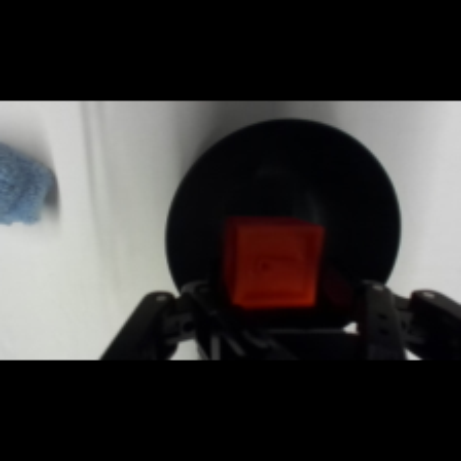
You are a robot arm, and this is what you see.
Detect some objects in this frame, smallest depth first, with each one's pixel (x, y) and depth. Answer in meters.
red cube: [268, 262]; 0.129 m
blue cloth: [25, 184]; 0.201 m

